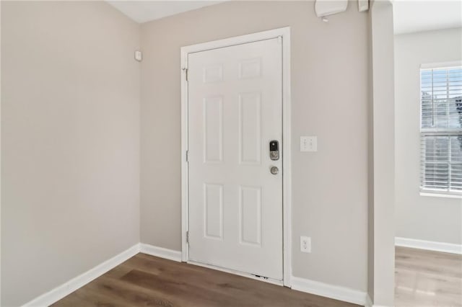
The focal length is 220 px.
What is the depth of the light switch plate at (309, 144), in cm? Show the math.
Opposite edges: (300, 144), (317, 144)
True size ≈ 14.2 cm
Size in pixels = 317 − 300 = 17 px
Depth = focal length × true size / size in pixels = 220 × 14.2 / 17 = 183.8 cm
